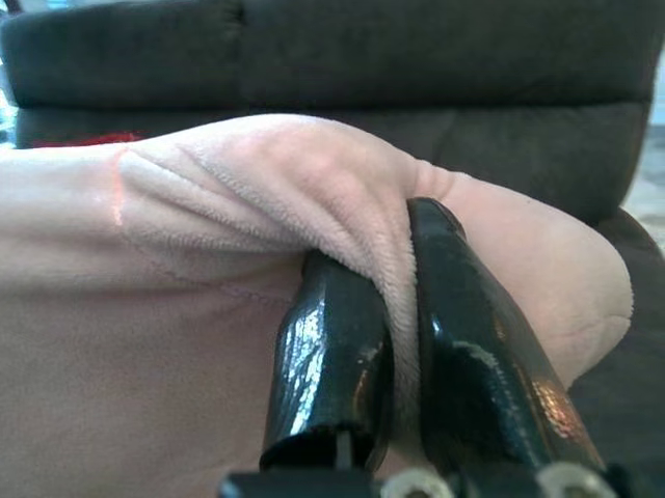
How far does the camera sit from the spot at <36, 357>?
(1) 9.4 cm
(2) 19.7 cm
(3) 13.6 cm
1
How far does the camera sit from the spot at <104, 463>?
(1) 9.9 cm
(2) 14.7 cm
1
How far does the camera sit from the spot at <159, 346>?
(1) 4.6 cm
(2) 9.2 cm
2
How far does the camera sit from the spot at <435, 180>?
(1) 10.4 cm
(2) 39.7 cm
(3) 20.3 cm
1
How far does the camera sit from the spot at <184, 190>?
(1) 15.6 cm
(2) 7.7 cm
2
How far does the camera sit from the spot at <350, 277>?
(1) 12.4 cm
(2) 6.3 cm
2
